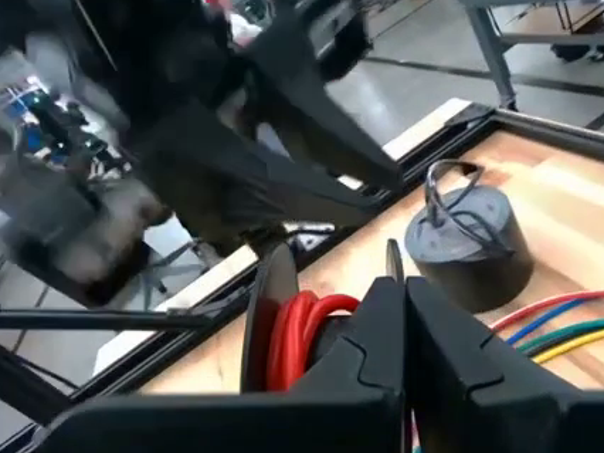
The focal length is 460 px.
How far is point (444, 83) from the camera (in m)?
3.131
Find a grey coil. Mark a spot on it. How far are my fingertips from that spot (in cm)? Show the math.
Where the fingertips would meet: pixel (399, 299), depth: about 10.9 cm
Grey coil: pixel (467, 246), depth: about 39.6 cm
Forward = object depth - fingertip depth = 39.6 - 10.9 = 28.7 cm
Right of the fingertips: about 8.6 cm
Down from the fingertips: about 0.3 cm
Total distance = sqrt(forward^2 + right^2 + down^2) = sqrt(28.7^2 + 8.6^2 + 0.3^2) = 30.0 cm
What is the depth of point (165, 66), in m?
0.180
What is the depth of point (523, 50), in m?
2.851
